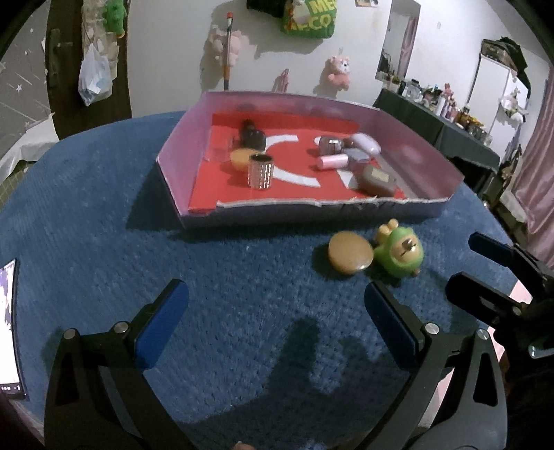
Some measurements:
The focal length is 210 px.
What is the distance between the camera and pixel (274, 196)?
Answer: Around 21.1 centimeters.
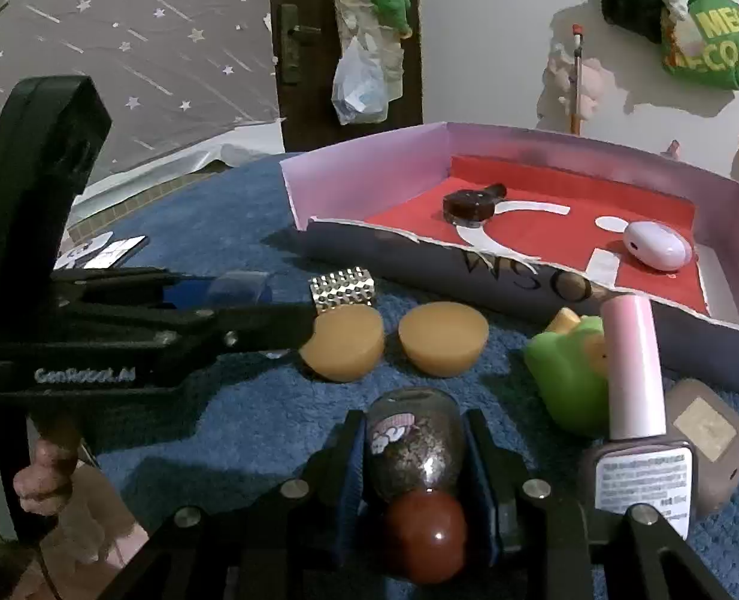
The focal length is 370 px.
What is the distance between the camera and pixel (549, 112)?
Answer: Around 116.7 centimeters.
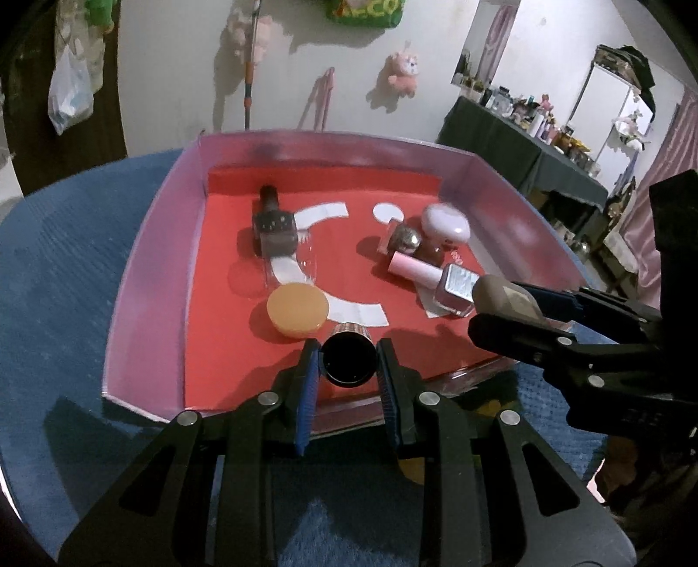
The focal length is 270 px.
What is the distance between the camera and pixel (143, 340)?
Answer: Around 9.7 centimeters.
